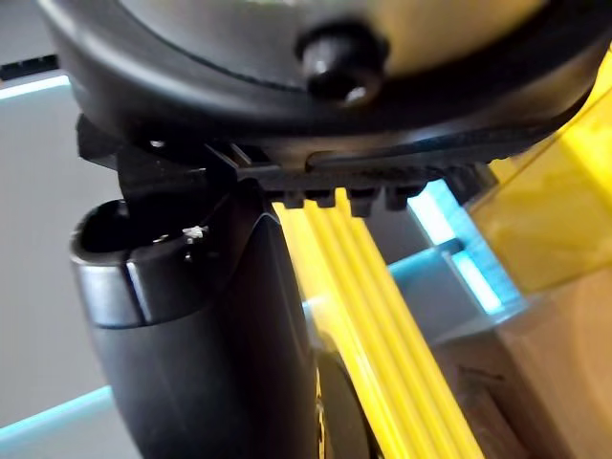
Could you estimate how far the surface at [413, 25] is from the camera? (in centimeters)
Estimated at 4.5 centimeters.
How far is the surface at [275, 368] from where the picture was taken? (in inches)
The surface at [275, 368] sits about 2.7 inches away.
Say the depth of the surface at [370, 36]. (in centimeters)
Around 4.5 centimeters.
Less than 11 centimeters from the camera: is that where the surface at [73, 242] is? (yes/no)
yes
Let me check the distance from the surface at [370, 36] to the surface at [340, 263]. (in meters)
Approximately 0.171 meters.
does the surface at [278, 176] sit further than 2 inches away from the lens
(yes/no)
yes
